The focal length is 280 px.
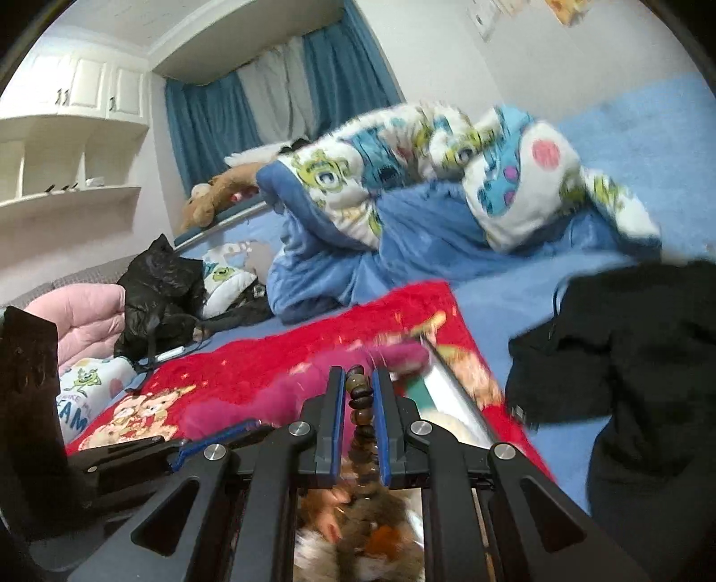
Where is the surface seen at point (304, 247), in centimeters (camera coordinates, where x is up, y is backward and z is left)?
(17.0, -80.3, 15.6)

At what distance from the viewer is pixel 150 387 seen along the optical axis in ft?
1.972

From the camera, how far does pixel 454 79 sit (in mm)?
894

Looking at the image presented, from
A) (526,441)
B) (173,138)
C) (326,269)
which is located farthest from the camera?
(173,138)

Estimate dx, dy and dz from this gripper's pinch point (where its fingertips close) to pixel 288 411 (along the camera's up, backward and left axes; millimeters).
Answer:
(-43, -61, 52)

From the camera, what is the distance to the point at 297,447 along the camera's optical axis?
7.4 centimetres

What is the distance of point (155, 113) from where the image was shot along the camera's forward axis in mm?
1166

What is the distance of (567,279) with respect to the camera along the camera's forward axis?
16.63 inches

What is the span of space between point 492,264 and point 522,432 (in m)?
0.548

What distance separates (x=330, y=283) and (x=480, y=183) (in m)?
0.505

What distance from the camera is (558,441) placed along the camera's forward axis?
16.5cm

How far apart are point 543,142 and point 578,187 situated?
0.143 m

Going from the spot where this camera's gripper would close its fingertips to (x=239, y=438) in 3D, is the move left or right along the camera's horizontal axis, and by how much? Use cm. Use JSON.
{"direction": "left", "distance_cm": 6.3}

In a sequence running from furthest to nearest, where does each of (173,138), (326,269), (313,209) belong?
(173,138), (326,269), (313,209)

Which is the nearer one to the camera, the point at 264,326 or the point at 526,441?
the point at 526,441

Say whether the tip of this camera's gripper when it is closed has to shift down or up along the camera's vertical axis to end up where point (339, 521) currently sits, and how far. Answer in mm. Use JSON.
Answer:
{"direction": "down", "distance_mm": 93}

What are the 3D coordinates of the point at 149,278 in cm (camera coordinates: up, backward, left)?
(12.2, -103.3, 98.1)

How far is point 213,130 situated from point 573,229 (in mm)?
2362

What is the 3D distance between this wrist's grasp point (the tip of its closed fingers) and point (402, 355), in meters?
0.171

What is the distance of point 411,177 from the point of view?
95.3cm

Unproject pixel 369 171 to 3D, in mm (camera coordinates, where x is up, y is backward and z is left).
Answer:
(427, -814, -42)

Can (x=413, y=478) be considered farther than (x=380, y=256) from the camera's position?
No

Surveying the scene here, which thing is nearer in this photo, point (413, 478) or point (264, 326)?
point (413, 478)

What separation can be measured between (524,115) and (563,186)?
9.23 inches

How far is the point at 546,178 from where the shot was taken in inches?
18.98

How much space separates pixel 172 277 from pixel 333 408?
4.522 feet

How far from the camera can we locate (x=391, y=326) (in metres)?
0.516
